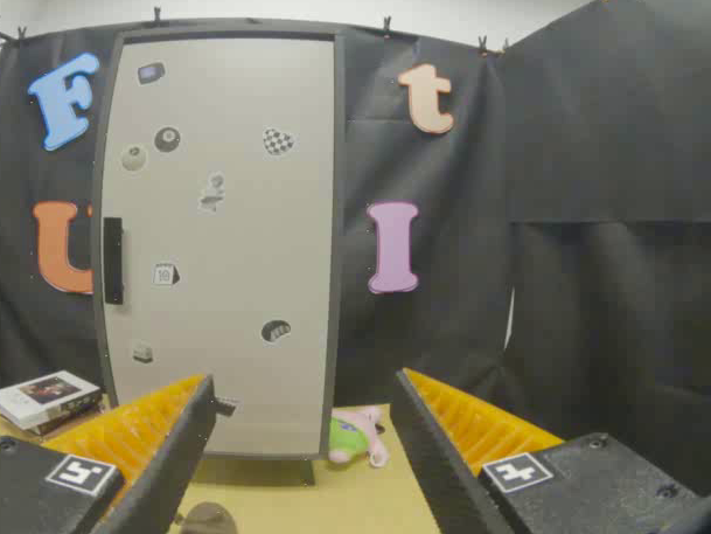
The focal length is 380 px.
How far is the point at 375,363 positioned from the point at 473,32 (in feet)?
4.86

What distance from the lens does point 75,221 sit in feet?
3.16

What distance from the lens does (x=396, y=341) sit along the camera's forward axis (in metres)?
1.26

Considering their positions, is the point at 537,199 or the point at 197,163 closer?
the point at 197,163

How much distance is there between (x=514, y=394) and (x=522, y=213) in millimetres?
703

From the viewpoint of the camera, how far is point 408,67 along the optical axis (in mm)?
1130

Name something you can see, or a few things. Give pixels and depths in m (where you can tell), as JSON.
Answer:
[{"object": "closed cabinet door", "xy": [222, 245], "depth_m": 0.506}, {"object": "toy", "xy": [357, 439]}]

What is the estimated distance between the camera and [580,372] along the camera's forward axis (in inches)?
37.31

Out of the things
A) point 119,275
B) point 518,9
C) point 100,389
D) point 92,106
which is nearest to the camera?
point 119,275

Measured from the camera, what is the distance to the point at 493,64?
3.868 feet

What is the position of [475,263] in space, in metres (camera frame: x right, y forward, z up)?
(0.407, 1.249, 0.009)

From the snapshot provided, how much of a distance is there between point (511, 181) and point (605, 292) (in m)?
0.55

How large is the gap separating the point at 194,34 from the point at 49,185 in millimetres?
905

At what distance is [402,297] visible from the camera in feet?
4.06

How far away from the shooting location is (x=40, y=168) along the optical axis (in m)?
0.92

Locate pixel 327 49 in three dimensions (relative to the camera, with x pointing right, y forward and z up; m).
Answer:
(-0.030, 0.503, 0.384)

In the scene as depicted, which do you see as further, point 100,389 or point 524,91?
point 524,91

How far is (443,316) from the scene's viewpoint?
127.3cm
